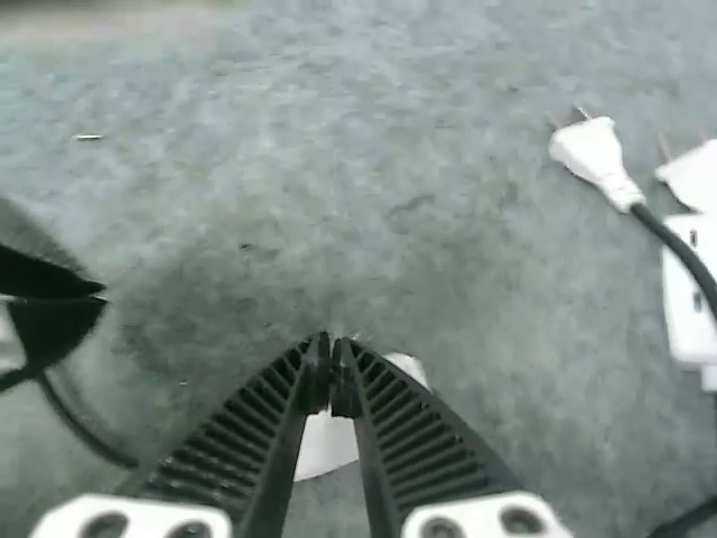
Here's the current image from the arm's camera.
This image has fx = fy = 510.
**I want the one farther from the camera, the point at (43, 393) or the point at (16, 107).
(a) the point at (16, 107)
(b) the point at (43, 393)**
a

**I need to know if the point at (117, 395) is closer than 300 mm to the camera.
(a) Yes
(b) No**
a

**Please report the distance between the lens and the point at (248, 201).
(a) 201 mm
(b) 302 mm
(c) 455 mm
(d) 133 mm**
a

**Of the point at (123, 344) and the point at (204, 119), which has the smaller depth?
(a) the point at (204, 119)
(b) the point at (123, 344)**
b

